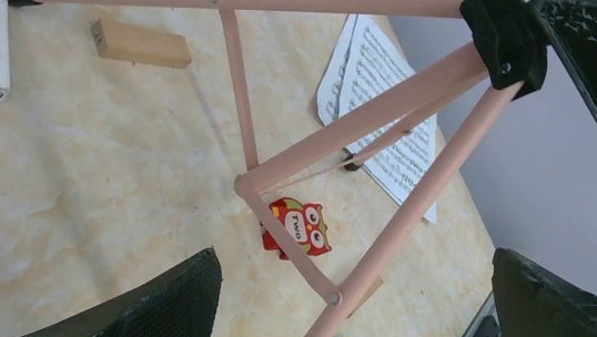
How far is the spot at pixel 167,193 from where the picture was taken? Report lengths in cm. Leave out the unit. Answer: 37.8
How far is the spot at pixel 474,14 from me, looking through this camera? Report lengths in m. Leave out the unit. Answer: 0.236
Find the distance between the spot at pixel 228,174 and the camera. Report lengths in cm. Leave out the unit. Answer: 42.9
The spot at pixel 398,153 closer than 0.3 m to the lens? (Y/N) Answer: N
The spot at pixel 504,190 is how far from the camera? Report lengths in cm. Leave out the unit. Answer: 82.9
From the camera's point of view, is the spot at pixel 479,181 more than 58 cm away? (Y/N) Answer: Y
